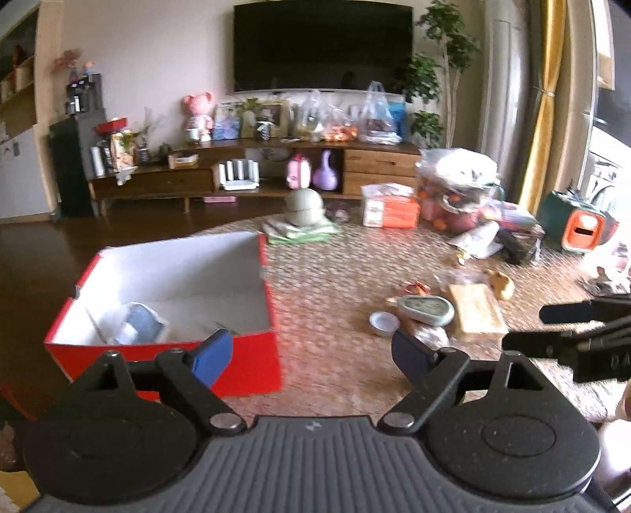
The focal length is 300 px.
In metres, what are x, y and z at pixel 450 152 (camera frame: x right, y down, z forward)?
(0.311, -0.250, 0.588)

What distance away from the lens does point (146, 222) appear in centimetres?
187.3

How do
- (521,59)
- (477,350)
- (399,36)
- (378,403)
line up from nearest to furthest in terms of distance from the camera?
1. (378,403)
2. (477,350)
3. (521,59)
4. (399,36)

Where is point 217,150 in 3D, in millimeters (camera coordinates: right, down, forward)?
(-635, -742, 1791)

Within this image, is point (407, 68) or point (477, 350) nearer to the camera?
point (477, 350)

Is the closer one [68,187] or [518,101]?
[518,101]

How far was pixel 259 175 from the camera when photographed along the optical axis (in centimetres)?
203.9

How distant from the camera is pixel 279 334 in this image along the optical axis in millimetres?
405

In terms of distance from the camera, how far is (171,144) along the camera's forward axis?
1963 millimetres

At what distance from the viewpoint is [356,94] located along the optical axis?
1734 mm

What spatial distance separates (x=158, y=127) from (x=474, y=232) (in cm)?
226.4

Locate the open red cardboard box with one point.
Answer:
(236,355)

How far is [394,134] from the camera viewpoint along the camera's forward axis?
1701 mm

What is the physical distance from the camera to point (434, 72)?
56.21 inches

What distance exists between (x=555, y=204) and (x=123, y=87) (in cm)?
279.3

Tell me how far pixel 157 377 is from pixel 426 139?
1.987 meters

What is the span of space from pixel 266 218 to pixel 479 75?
1772mm

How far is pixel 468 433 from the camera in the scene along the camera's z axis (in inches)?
1.96
